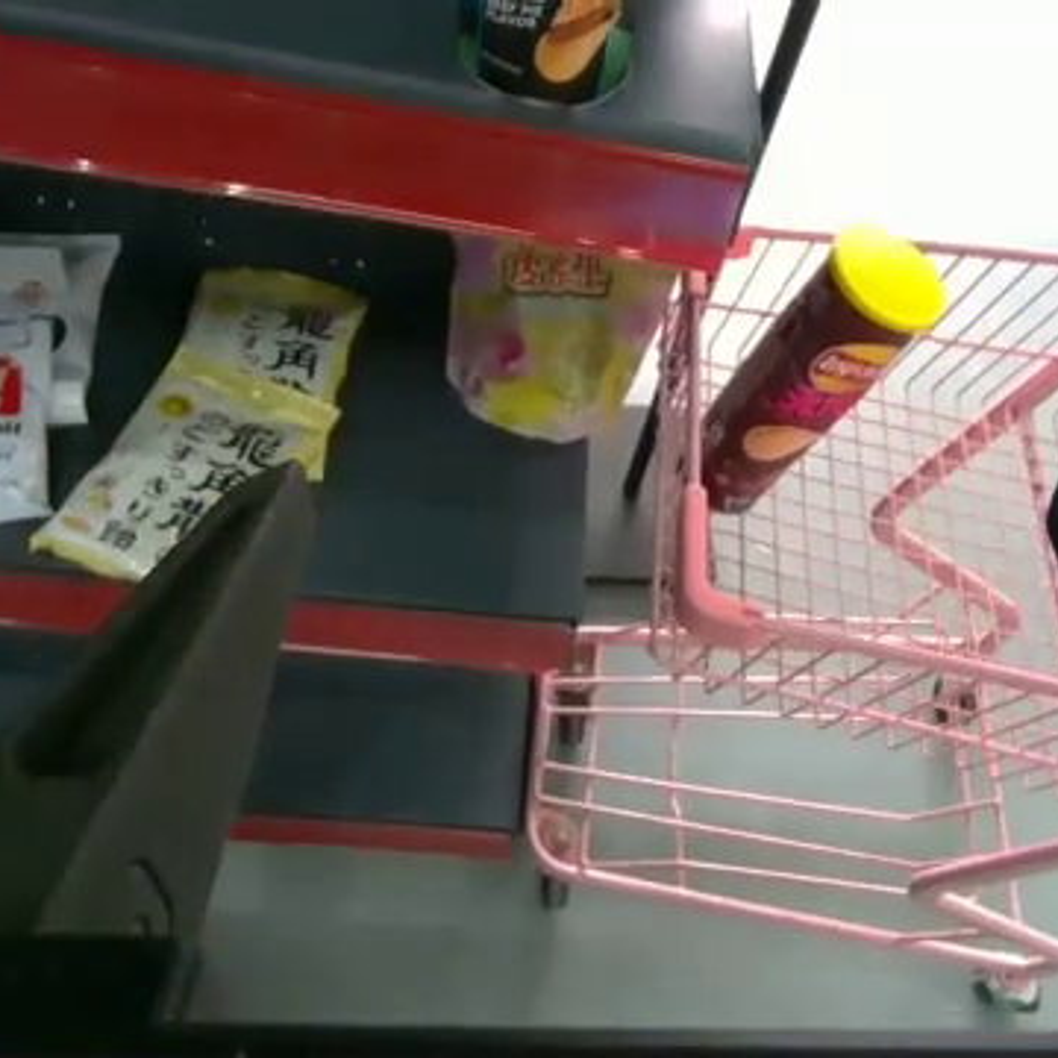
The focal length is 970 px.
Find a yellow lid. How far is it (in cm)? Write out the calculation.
Pixel: (889, 280)
Endpoints: (834, 253), (941, 307)
Apparent span = √((941 - 834)² + (307 - 253)²) = 120 px
True span ≈ 6.2 cm
Distance = focal length × true span / apparent span = 970 × 6.2 / 120 = 50.1 cm
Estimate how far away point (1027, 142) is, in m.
2.034
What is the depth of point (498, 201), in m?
0.346
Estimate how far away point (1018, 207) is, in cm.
192.0
